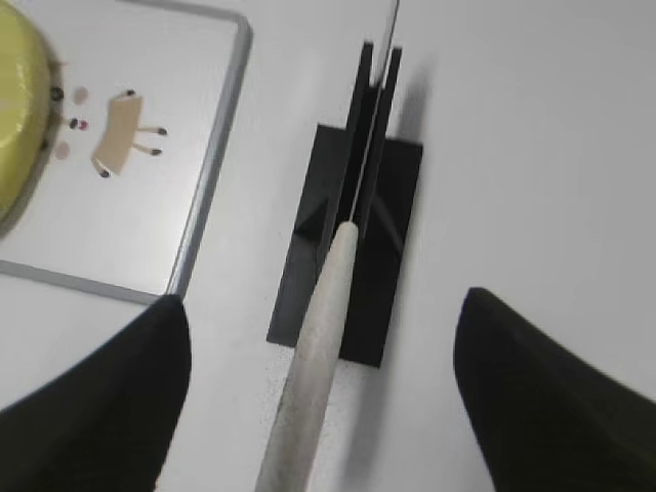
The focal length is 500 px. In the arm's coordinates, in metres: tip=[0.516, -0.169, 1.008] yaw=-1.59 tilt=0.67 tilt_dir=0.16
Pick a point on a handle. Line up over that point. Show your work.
Handle: pixel (317, 338)
Spot straight below the gripper: (365, 339)
Error right in the image ≈ -0.013 m
Error up in the image ≈ -0.001 m
Image right, in the arm's axes = (cos(yaw), sin(yaw)) = (cos(-1.59), sin(-1.59)) = (-0.019, -1.000)
Image up, in the arm's axes = (-sin(yaw), cos(yaw)) = (1.000, -0.019)
Move = error right × image right + error up × image up = -0.013 × (-0.019, -1.000) + (-0.001) × (1.000, -0.019) = (-0.001, 0.013) m
Target = tip + move = (0.516, -0.169) + (-0.001, 0.013) = (0.515, -0.156) m
Distance to move = √((-0.001)² + 0.013²) = 0.013 m
Lined up to begin with (within 0.02 m)? 0.013 < 0.02, so yes
